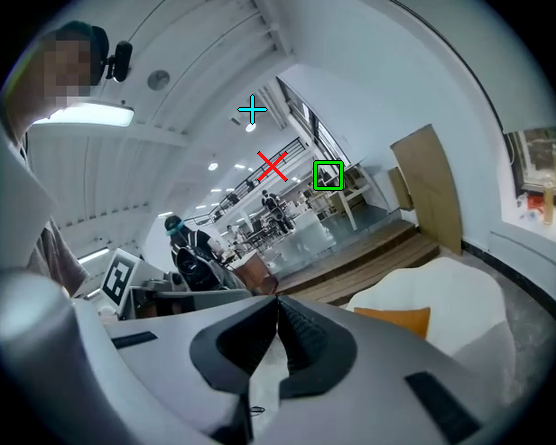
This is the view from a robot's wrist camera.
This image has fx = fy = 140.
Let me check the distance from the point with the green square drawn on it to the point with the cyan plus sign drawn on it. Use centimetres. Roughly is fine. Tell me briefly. Close to 433 cm.
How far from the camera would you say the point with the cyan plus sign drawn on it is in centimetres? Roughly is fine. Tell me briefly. It's about 481 cm away.
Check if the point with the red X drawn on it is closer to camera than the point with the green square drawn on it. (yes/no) no
